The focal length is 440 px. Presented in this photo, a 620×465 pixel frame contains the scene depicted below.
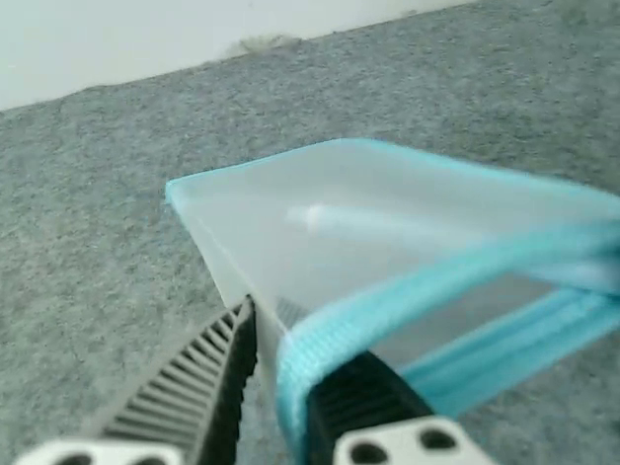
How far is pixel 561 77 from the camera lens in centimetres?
34.3

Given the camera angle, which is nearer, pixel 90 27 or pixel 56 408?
pixel 56 408

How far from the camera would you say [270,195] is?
23.8 cm

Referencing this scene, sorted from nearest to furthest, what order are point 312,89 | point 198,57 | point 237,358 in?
point 237,358
point 312,89
point 198,57

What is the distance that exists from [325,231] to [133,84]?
0.972 ft

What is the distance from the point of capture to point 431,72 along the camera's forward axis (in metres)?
0.370

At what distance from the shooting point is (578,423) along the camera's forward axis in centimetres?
17.6

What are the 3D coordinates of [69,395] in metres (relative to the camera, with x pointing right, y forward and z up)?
(-0.111, 0.206, -0.076)

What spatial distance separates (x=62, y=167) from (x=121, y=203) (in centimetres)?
7.5

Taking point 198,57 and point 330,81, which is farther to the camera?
point 198,57

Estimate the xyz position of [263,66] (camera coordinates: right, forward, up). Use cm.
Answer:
(-4.3, 40.8, 15.2)

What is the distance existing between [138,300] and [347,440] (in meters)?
0.194

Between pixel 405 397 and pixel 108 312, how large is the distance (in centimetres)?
19.5

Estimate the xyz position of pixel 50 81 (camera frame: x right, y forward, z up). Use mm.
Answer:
(-232, 398, 135)

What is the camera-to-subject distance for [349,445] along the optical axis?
0.072 metres

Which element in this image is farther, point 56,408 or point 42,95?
point 42,95

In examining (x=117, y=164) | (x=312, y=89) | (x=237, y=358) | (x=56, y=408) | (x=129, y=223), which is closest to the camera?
(x=237, y=358)

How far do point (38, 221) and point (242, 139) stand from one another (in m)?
0.148

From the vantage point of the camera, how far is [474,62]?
1.221 ft

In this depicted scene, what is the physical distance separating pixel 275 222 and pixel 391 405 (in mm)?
139

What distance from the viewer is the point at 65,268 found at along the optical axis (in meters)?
0.262

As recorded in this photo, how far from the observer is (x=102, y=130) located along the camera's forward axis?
36.0 cm

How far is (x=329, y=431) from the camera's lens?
8.1 centimetres
